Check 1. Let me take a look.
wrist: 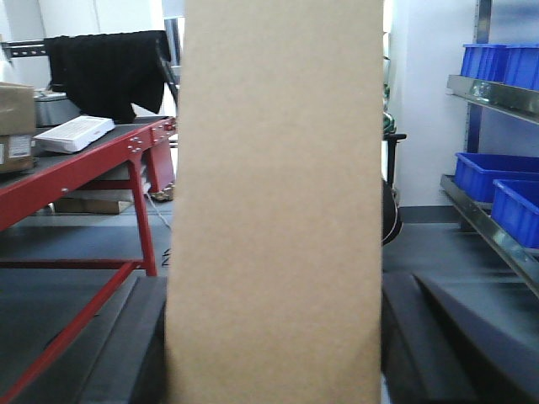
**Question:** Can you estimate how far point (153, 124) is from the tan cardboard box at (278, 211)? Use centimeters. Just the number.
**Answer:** 204.8

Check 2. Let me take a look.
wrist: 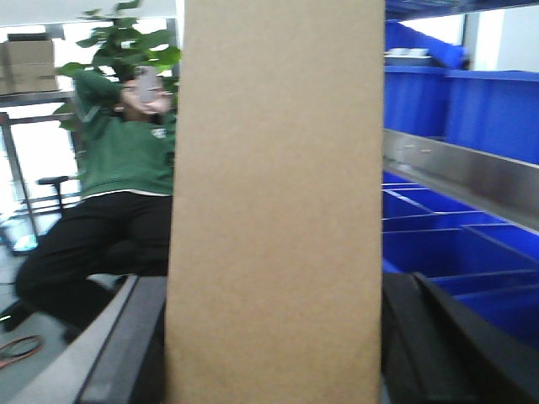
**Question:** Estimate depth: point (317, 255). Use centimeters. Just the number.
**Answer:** 9.0

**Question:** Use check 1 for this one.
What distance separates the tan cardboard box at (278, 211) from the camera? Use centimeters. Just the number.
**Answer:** 8.8

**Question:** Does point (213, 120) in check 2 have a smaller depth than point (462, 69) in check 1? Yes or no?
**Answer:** Yes

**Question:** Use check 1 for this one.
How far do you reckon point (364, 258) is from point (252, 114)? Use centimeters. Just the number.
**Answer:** 3.9

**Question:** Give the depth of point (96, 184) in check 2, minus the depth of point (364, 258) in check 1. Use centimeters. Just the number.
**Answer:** 157.3

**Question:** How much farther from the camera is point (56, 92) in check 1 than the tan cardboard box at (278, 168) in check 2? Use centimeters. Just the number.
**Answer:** 203.8

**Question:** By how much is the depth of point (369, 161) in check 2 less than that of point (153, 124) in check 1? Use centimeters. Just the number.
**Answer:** 193.9

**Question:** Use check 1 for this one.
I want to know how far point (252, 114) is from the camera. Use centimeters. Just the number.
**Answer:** 9.0

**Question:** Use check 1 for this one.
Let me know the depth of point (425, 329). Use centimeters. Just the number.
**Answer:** 8.1

